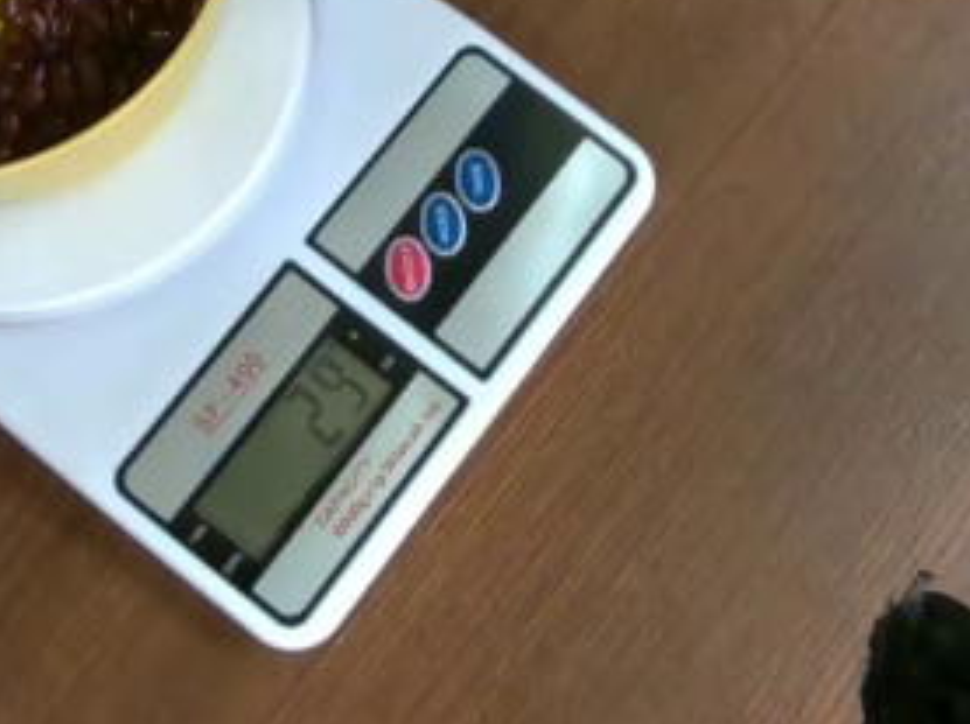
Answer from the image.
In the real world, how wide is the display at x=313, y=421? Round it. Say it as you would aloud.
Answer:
two centimetres
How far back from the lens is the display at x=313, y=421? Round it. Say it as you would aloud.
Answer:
twenty-seven centimetres
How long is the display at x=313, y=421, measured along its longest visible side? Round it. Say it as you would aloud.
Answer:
five centimetres
